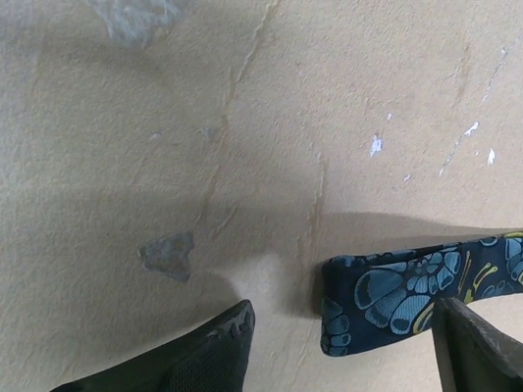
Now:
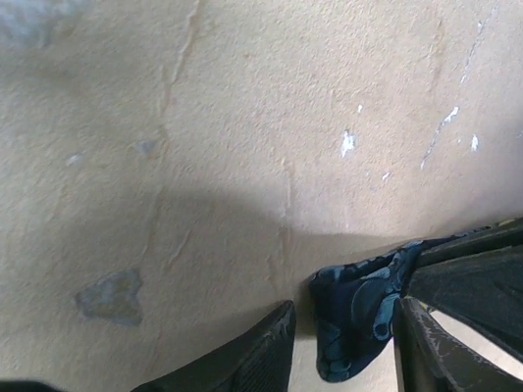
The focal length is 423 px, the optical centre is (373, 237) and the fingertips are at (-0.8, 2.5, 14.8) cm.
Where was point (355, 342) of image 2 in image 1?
[357, 322]
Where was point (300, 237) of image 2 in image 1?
[327, 223]
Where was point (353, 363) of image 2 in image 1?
[353, 340]
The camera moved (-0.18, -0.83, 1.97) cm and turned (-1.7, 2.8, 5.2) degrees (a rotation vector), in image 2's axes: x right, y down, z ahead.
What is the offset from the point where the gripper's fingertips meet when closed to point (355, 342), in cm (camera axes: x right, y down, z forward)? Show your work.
In image 1: (357, 322)
Lens distortion: small
Without the rotation = (357, 322) rotated by (1.7, -2.8, -5.2) degrees = (344, 311)
Disparity in y = 311 − 342 = -31 px
Pixels from centre = 311 − 237 = 74 px
Depth = (focal length × move down − pixels from centre × move ahead) ÷ disparity = (423 × (-0.83) − 74 × 1.97) ÷ (-31) = (-351.09 − 145.78) ÷ (-31) = -496.87 ÷ (-31) = 16.0 cm
Right of the camera = (x − centre x) × depth ÷ focal length = (355 − 373) × 16.0 ÷ 423 = -0.7 cm
Down from the camera = (y − centre y) × depth ÷ focal length = (342 − 237) × 16.0 ÷ 423 = 4.0 cm
Offset = (right, down, depth) − fingertips = (-0.7, 4.0, 16.0) − (-0.8, 2.5, 14.8) = (0.1, 1.5, 1.2) cm
Between the fingers? no
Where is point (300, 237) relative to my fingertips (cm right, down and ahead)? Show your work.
In image 1: (327, 223)
Lens distortion: small
Without the rotation = (327, 223) rotated by (1.7, -2.8, -5.2) degrees = (304, 216)
Disparity in y = 216 − 237 = -21 px
Pixels from centre = 216 − 237 = -21 px
Depth = (focal length × move down − pixels from centre × move ahead) ÷ disparity = (423 × (-0.83) − (-21) × 1.97) ÷ (-21) = (-351.09 − (-41.37)) ÷ (-21) = -309.72 ÷ (-21) = 14.7 cm
Right of the camera = (x − centre x) × depth ÷ focal length = (300 − 373) × 14.7 ÷ 423 = -2.5 cm
Down from the camera = (y − centre y) × depth ÷ focal length = (237 − 237) × 14.7 ÷ 423 = 0.0 cm
Offset = (right, down, depth) − fingertips = (-2.5, 0.0, 14.7) − (-0.8, 2.5, 14.8) = (-1.7, -2.5, -0.1) cm
Between the fingers? no
